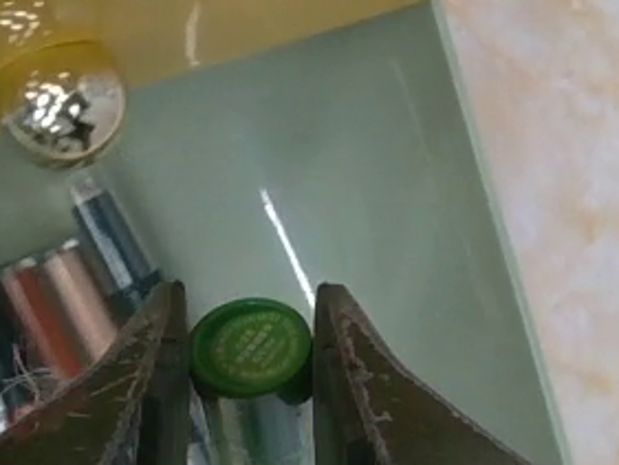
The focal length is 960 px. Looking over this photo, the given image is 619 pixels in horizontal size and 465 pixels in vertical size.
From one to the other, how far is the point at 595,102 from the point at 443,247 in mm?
138

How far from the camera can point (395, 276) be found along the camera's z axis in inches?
10.96

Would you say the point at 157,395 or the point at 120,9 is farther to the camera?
the point at 120,9

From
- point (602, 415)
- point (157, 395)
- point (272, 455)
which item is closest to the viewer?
point (157, 395)

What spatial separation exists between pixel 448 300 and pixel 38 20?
157 mm

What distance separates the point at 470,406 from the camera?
27.1cm

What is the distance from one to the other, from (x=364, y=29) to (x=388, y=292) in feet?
0.253

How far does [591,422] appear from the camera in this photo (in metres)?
0.349

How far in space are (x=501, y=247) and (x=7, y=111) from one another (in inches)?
5.39

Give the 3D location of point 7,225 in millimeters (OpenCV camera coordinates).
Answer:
(-84, -2, 262)

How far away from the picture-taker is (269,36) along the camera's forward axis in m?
0.206

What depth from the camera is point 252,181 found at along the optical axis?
0.285 meters

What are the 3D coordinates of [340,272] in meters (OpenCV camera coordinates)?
(0.009, 0.012, 0.292)

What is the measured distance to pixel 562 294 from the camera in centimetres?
35.1

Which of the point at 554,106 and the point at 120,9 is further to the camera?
the point at 554,106

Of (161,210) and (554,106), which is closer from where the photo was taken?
(161,210)

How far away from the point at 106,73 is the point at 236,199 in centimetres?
12.7

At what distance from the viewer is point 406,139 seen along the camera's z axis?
259 mm

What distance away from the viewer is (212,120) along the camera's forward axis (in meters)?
0.281

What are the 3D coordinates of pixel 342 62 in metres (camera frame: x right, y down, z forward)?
(0.009, -0.047, 0.263)

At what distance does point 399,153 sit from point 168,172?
0.226 ft

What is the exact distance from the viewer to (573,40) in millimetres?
365

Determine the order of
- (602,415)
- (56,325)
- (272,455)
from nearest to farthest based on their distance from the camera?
1. (272,455)
2. (56,325)
3. (602,415)
